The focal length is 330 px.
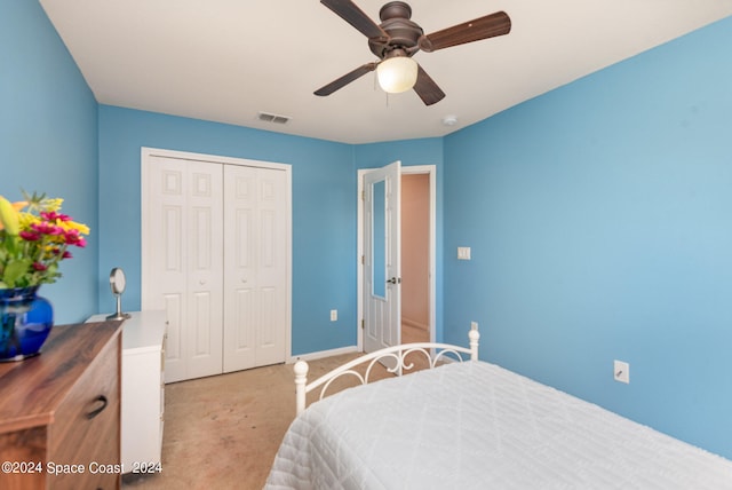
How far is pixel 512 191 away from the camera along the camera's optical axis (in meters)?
2.73

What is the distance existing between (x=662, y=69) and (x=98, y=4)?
296 cm

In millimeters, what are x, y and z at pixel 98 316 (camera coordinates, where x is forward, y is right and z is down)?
(2451, -1995, 534)

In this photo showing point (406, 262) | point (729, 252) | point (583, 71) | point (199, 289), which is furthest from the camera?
point (406, 262)

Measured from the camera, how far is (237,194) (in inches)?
126

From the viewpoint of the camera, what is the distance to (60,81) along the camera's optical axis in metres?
1.78

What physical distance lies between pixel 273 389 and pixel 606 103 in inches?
129

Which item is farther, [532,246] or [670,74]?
[532,246]

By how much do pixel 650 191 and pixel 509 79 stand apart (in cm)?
112

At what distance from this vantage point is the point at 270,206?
11.0 ft

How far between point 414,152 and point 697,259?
2444 millimetres

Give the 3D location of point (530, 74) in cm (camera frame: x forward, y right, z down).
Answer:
(218, 109, -113)

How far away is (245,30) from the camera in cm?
174

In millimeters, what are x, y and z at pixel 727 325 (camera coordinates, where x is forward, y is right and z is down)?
(1619, 1786, 398)

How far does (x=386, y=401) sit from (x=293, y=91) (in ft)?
7.16

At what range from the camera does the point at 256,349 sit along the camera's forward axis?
3307 mm

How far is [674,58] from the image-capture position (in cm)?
180

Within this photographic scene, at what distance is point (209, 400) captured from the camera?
8.75ft

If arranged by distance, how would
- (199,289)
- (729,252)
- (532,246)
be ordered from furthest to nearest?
(199,289) → (532,246) → (729,252)

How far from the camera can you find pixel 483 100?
8.48 ft

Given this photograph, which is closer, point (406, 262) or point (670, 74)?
point (670, 74)

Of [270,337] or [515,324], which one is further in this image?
[270,337]

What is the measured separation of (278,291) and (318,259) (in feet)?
1.78
